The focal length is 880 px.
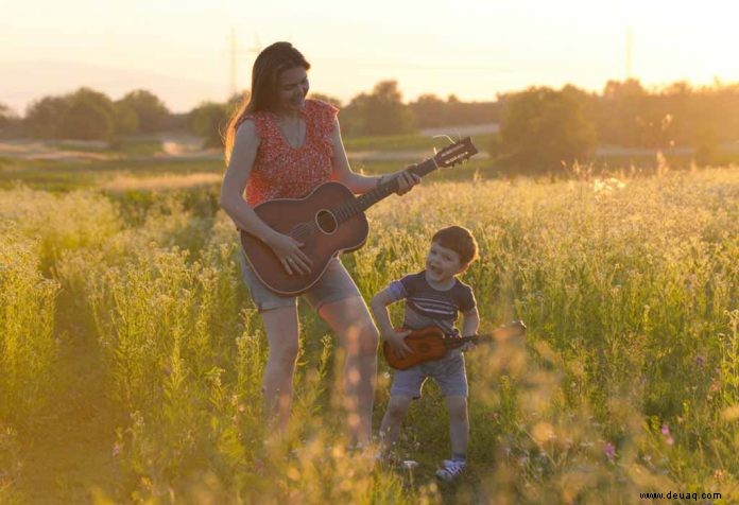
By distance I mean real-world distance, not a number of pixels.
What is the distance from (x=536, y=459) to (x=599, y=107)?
63.0 metres

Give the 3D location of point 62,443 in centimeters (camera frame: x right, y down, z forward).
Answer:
(-181, 113, 519)

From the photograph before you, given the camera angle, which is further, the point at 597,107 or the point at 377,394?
the point at 597,107

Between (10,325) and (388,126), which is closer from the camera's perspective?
(10,325)

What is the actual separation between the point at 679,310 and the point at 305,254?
2.71m

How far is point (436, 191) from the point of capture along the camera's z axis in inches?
470

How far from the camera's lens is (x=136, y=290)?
18.2ft

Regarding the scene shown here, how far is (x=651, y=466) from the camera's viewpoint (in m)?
3.85

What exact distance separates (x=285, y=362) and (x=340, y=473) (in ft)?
3.55

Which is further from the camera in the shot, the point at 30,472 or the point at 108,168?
the point at 108,168

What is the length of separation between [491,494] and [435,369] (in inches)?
27.9

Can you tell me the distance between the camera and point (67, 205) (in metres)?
14.1

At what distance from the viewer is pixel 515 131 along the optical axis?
150 feet

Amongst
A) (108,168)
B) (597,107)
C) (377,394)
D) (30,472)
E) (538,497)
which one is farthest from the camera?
(597,107)

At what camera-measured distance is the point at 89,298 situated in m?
6.65

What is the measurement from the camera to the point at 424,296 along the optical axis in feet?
15.0

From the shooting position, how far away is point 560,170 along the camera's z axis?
137 ft

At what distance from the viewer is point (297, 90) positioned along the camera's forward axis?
4262 mm

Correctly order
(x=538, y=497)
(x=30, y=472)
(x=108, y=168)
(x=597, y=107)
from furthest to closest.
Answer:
(x=597, y=107)
(x=108, y=168)
(x=30, y=472)
(x=538, y=497)

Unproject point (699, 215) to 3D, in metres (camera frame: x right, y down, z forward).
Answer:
(3.16, -0.35, 8.43)

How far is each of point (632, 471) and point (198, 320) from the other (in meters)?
2.84

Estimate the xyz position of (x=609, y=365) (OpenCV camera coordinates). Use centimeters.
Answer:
(139, 65, 508)

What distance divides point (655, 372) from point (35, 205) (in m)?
11.2
